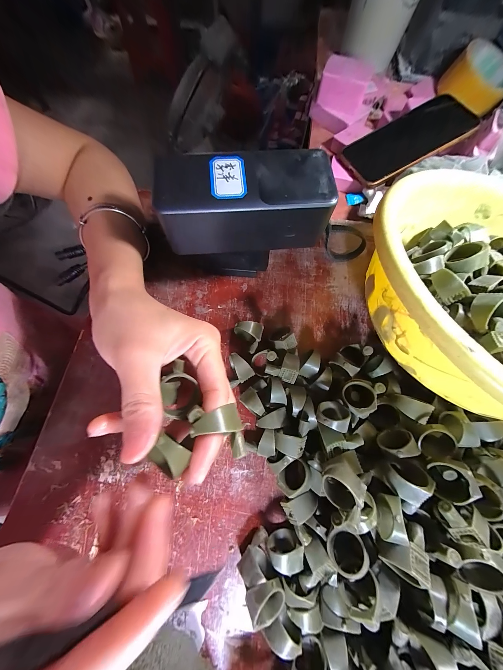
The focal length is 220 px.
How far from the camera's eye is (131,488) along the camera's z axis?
10.9 centimetres

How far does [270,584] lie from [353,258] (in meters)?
0.293

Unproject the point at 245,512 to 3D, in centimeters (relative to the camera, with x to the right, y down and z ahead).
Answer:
(-0.5, 14.6, 17.9)

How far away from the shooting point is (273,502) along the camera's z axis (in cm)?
18.2

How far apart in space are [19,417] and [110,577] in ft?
0.647

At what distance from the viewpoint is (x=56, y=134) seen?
0.649 ft

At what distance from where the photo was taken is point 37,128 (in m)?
0.192

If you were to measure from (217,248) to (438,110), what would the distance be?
38.4cm

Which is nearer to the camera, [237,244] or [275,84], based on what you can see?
[237,244]

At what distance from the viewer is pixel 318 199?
14.8cm

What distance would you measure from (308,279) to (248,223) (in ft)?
0.352

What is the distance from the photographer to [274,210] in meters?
0.149

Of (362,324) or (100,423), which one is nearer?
(100,423)

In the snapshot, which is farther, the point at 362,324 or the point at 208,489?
the point at 362,324

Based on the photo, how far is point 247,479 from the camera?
0.186 m

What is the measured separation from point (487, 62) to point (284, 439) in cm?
64.9

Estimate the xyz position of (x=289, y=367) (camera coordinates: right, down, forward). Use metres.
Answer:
(0.033, 0.028, 0.187)

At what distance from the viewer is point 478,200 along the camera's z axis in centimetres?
20.3

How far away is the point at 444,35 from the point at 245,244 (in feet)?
1.616

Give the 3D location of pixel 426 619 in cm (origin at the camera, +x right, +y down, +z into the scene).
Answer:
(10.7, 17.4, 13.3)

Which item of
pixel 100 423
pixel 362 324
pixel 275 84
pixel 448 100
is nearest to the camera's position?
pixel 100 423

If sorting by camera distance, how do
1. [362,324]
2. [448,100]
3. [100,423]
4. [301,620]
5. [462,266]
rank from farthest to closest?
[448,100] > [362,324] > [462,266] > [301,620] > [100,423]

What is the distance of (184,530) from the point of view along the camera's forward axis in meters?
0.174
